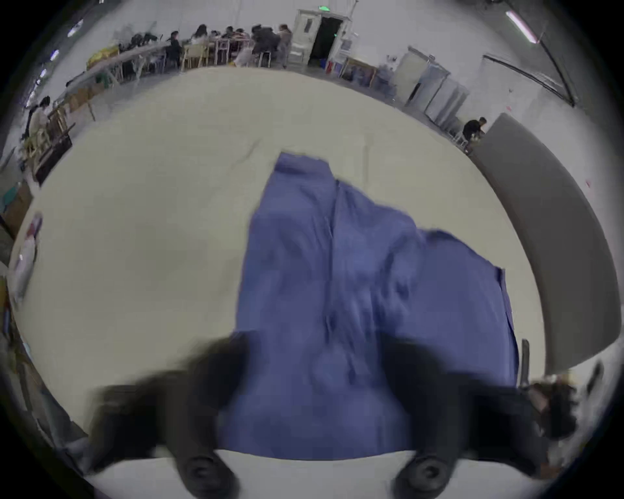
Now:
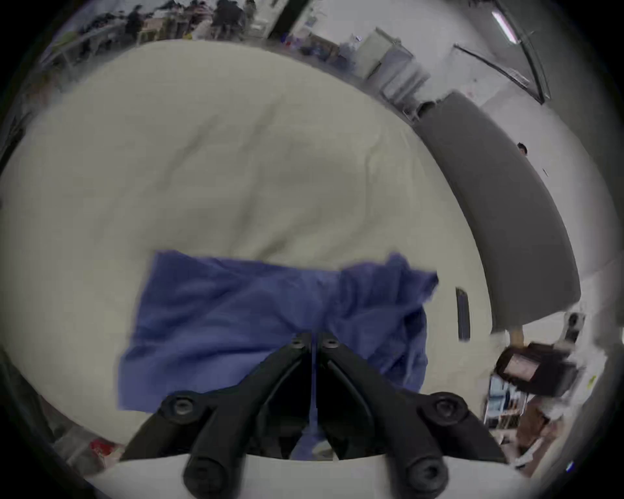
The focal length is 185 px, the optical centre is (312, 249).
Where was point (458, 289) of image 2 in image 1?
[524, 340]
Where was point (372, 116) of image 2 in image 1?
[443, 156]
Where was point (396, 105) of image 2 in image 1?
[441, 126]
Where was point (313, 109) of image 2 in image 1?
[401, 158]
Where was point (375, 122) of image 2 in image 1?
[447, 163]
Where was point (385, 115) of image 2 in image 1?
[450, 151]
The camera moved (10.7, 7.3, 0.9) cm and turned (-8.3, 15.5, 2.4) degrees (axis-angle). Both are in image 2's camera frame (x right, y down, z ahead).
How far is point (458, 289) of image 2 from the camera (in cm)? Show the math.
Same point in image 1: (524, 340)
Lens distortion: too large to triangulate
Depth by eye ≈ 40.4 cm
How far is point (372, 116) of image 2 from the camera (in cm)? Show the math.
Same point in image 1: (443, 156)
Lens distortion: too large to triangulate
Depth by eye ≈ 64.2 cm
